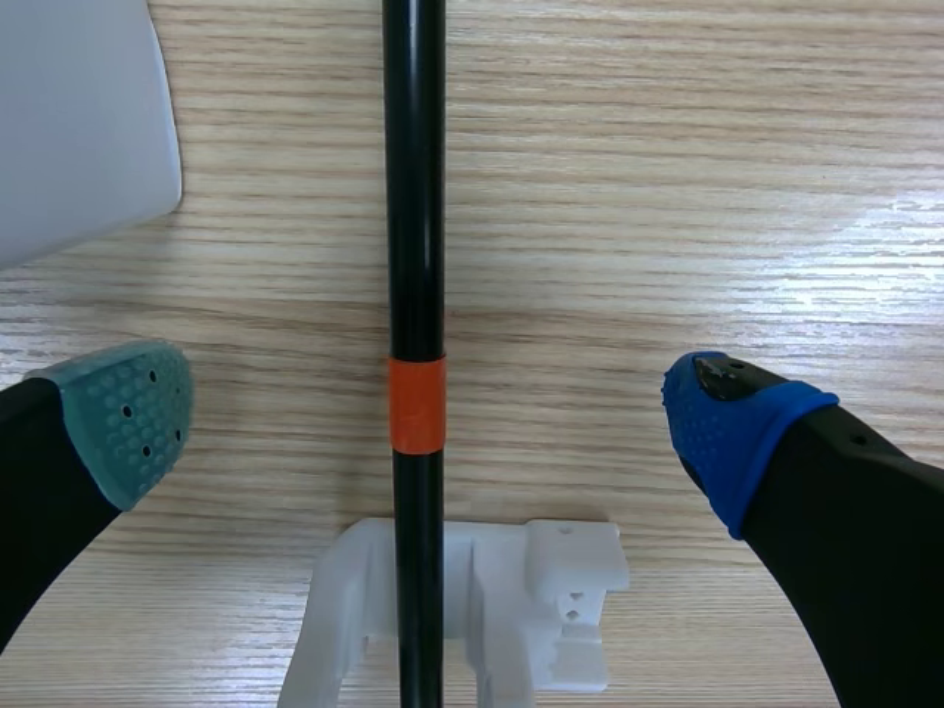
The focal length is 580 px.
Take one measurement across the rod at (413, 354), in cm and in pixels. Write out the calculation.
Actual size ≈ 1.1 cm
Edge pixels: (390, 354), (444, 354)
Apparent size = 444 - 390 = 54 px
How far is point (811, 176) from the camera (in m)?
0.134
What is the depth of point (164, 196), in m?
0.121
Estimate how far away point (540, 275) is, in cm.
14.1
